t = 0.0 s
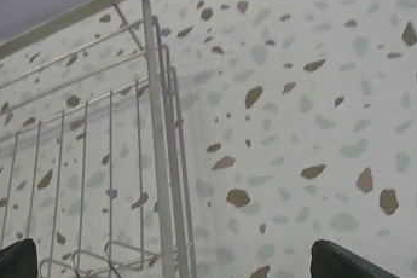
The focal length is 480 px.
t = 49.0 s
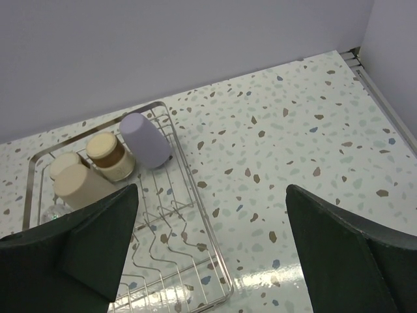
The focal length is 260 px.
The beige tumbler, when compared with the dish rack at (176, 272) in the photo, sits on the left.
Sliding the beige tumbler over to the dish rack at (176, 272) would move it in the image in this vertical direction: down.
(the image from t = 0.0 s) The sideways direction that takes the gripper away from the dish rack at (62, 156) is right.
